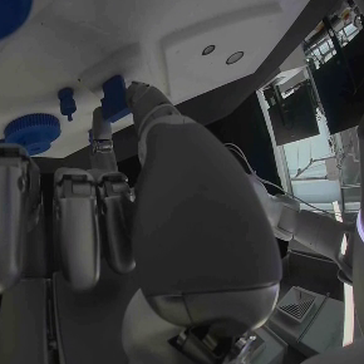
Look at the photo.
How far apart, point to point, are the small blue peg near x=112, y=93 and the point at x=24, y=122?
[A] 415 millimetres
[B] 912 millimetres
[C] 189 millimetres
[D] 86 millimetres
[D]
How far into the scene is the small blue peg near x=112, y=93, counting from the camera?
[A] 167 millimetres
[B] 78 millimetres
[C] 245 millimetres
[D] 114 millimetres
[D]
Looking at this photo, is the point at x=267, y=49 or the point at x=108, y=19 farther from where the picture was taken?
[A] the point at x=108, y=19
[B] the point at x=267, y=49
[B]
